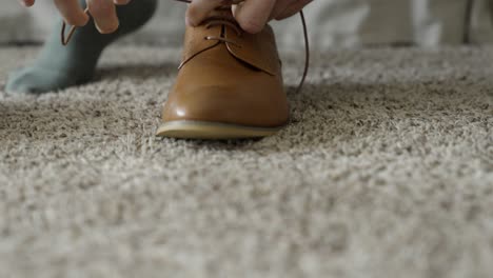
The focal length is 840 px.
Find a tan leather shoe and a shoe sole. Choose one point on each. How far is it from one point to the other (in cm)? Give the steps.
Tan leather shoe: at (227, 85), depth ≈ 69.8 cm
Shoe sole: at (212, 131), depth ≈ 67.1 cm
Offset in the image plane ≈ 4.0 cm
Depth offset = 69.8 - 67.1 = 2.7 cm
Total distance = √(offset in the image plane² + depth offset²) = √(4.0² + 2.7²) = 4.8 cm
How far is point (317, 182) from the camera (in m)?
0.618
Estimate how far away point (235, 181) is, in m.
0.620
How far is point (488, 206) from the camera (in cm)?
58.3
